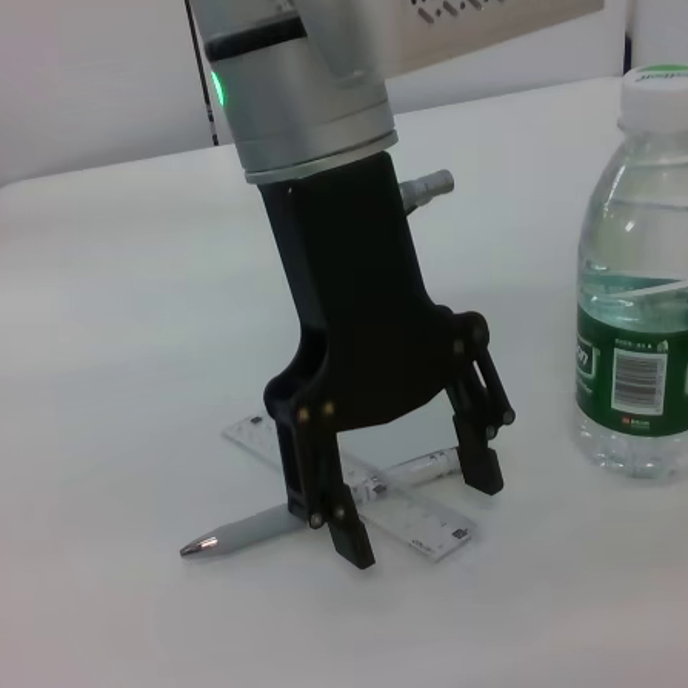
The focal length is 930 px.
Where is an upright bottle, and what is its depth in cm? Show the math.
Pixel: (642, 279)
Opposite edges: (643, 477), (663, 67)
Size in the image = √((663 - 643)² + (477 - 67)²) = 410 px
Real size ≈ 17.7 cm
Distance = focal length · real size / size in the image = 930 · 17.7 / 410 = 40.1 cm
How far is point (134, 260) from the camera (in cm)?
66.9
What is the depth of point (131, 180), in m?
0.81
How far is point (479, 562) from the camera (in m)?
0.39
